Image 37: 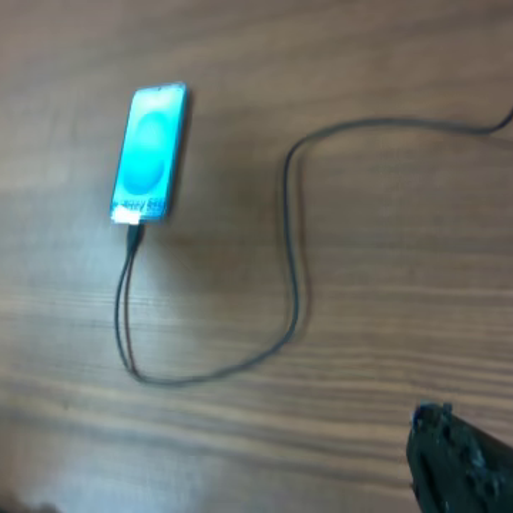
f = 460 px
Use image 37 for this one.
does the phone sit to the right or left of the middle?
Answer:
left
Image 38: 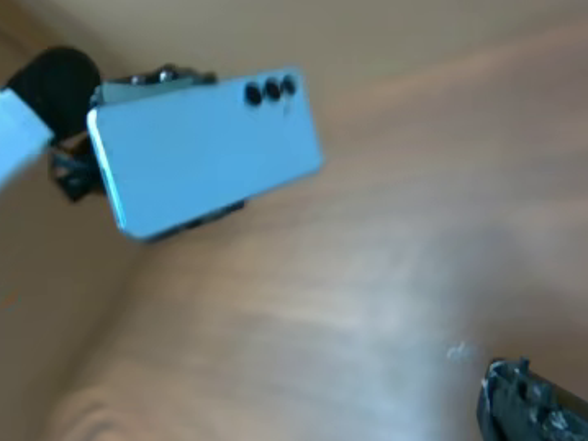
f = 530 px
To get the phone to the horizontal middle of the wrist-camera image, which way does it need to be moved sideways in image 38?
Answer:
right
